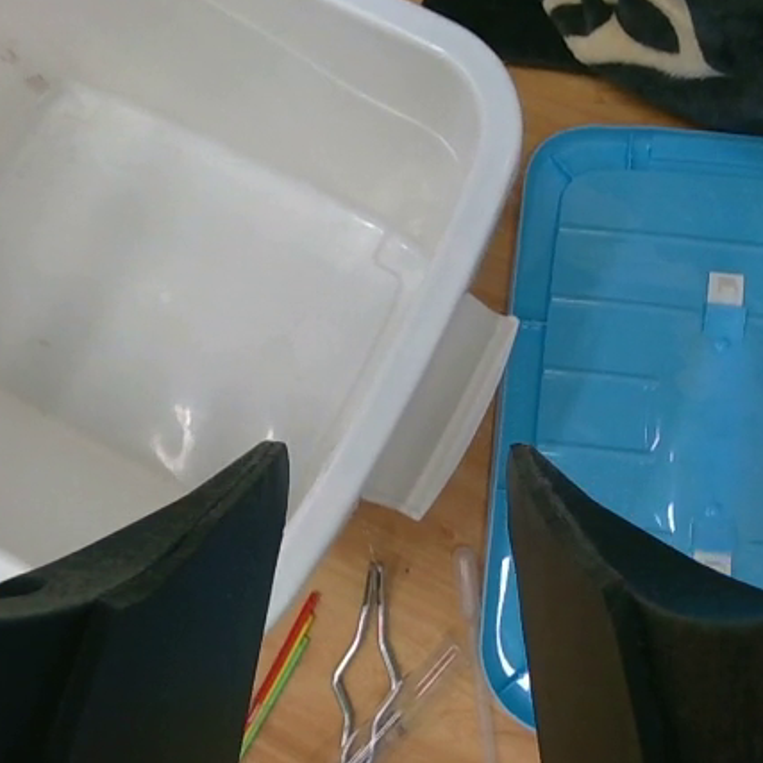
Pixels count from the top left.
Which direction, left or right, would a camera pan that heads toward the large white plastic tub @ x=183, y=186?
Left.
Because of the large white plastic tub @ x=183, y=186, which side of the frame is the risky lane, left or right?
Left.
Suppose the picture is rotated 360 degrees. Which side of the gripper would the blue plastic lid then be on, right or left?
Right.
